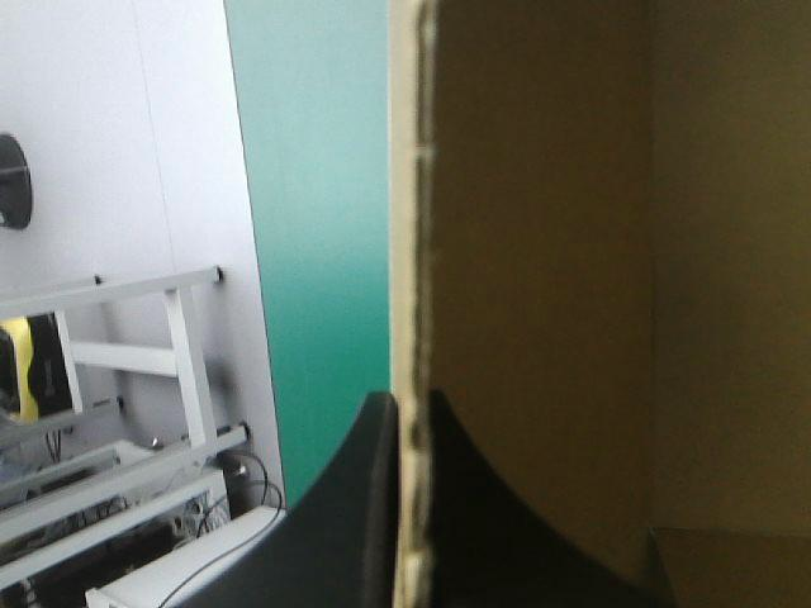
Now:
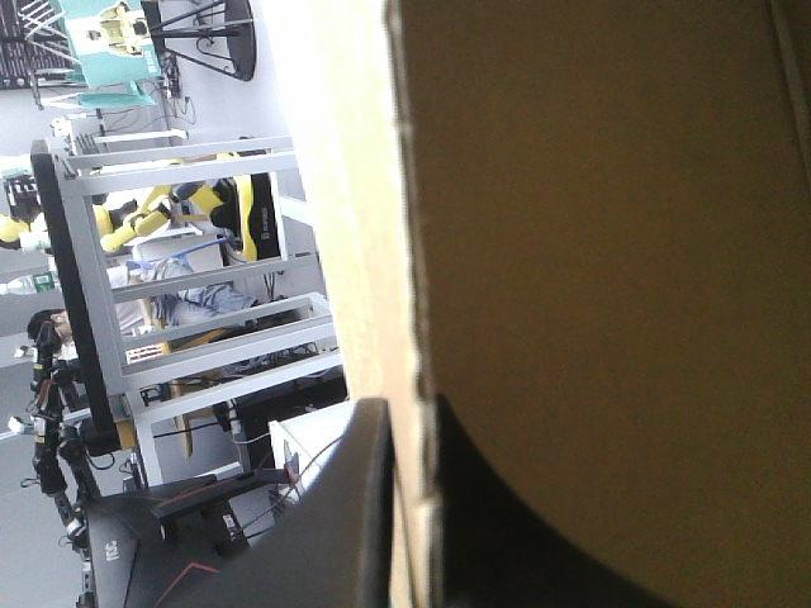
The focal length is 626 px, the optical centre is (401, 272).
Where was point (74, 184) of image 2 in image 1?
out of view
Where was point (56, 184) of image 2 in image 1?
out of view
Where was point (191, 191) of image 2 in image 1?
out of view
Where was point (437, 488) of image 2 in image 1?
on the gripper
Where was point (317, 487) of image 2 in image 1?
on the gripper
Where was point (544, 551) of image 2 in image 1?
on the gripper
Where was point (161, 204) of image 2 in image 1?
out of view
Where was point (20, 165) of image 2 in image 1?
out of view
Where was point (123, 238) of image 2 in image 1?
out of view
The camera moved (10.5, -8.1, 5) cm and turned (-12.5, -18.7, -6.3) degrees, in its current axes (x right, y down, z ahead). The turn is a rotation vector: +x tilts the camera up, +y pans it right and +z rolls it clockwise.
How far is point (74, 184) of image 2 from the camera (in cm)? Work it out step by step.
Same point in image 1: out of view, so can't triangulate
Depth by eye ≈ 167.2 cm
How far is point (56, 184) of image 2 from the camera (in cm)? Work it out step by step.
Same point in image 1: out of view, so can't triangulate
Depth by eye ≈ 166.4 cm
